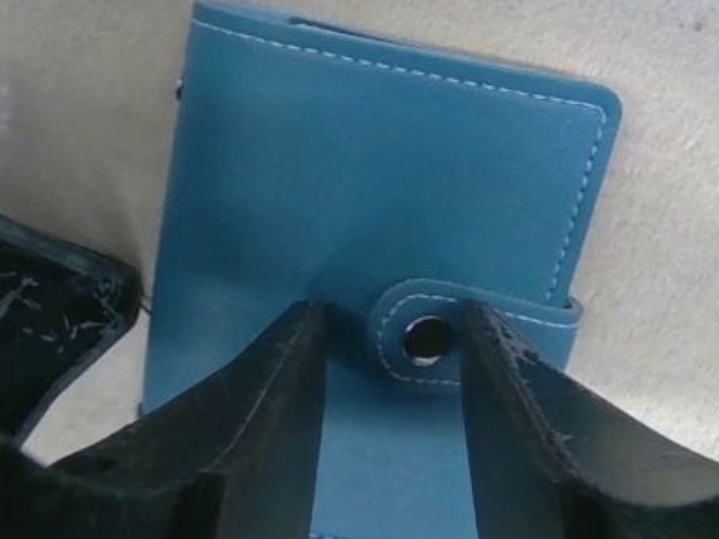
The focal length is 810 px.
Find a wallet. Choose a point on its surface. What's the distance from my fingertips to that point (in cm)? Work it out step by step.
Where the fingertips would meet: pixel (391, 331), depth ≈ 14.8 cm
Wallet: pixel (389, 166), depth ≈ 14.8 cm
Forward = object depth − fingertip depth = 14.8 − 14.8 = 0.0 cm
Right of the fingertips ≈ 0.0 cm
Down from the fingertips ≈ -3.0 cm
Straight-line distance = √(forward² + right² + down²) = √(0.0² + 0.0² + (-3.0)²) = 3.0 cm
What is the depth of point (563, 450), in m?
0.079
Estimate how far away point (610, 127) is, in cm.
15.0
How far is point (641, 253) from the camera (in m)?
0.164
